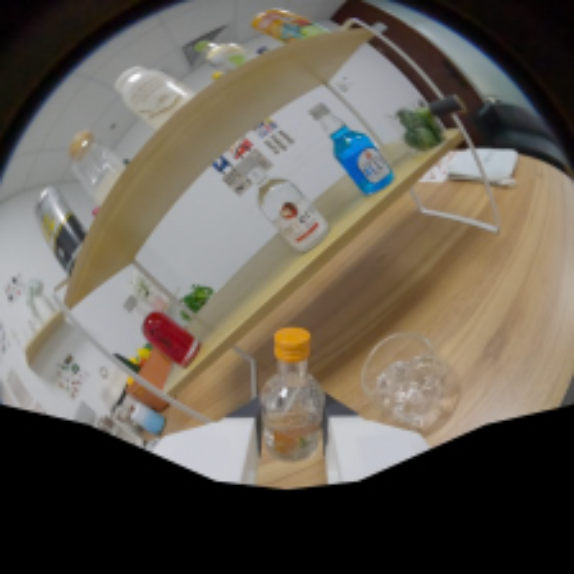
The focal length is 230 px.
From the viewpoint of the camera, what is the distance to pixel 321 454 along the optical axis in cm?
20.1

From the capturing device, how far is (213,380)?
1.711 ft

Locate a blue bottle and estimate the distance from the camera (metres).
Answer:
[360, 157], 0.162 metres

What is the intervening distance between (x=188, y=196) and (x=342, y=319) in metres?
1.913

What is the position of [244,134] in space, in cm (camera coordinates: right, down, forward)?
(-6.7, -24.4, 28.8)

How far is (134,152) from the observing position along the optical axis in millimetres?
1457

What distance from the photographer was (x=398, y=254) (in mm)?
357

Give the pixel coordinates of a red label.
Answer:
(293, 216)

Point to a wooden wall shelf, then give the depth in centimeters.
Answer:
(244, 121), 23.3 centimeters

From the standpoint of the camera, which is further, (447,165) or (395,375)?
(447,165)

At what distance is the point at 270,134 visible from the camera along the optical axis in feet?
5.360

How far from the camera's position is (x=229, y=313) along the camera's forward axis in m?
0.239

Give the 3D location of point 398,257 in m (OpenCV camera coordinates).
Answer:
(0.193, -0.054, 0.353)

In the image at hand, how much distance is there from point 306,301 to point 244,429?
1.320 feet

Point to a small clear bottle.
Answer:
(293, 408)

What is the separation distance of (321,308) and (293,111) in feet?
6.608

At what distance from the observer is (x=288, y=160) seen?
5.753 feet

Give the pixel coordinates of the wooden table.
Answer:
(488, 295)

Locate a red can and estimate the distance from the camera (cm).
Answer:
(170, 336), 20.9 cm

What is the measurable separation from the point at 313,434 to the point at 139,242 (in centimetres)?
35.9

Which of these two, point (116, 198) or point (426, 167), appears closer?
point (116, 198)

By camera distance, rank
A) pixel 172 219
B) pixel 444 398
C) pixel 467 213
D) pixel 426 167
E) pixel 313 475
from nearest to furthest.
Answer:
pixel 444 398, pixel 426 167, pixel 313 475, pixel 467 213, pixel 172 219

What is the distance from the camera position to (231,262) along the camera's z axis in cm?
204.6
